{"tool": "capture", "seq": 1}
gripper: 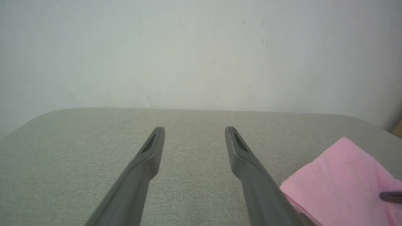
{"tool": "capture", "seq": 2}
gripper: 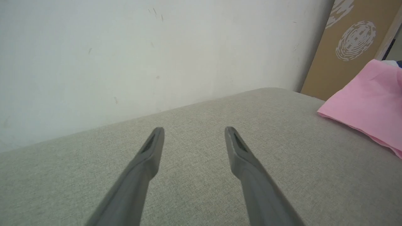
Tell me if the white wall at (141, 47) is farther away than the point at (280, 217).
yes

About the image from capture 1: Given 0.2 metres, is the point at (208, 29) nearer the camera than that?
no

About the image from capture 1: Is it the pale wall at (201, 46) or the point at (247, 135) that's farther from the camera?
Seen from the camera, of the pale wall at (201, 46) and the point at (247, 135) the further one is the pale wall at (201, 46).

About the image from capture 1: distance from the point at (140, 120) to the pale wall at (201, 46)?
The distance separating the point at (140, 120) and the pale wall at (201, 46) is roughly 0.312 metres.

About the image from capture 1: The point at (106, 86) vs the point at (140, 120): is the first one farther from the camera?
yes

